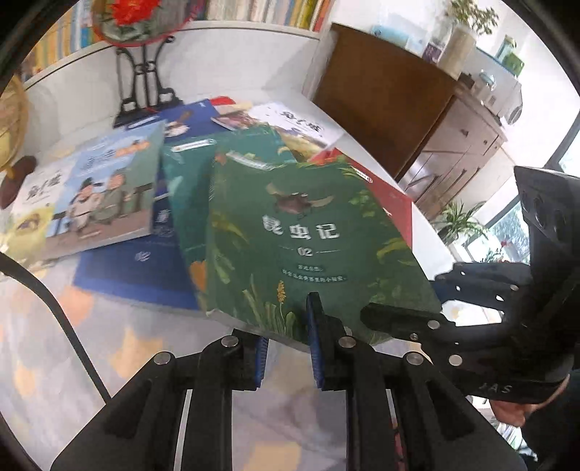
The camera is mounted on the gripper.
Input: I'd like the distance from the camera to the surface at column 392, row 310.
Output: 0.118 m, roughly.
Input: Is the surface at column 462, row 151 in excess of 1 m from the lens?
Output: no
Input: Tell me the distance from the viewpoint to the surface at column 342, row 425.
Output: 0.147 m, roughly.
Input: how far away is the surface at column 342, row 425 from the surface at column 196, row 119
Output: They're about 0.442 m apart.
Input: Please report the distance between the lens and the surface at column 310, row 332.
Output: Roughly 0.094 m.
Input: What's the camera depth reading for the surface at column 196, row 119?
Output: 0.298 m, roughly.
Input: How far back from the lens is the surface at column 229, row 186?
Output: It's about 0.172 m away.
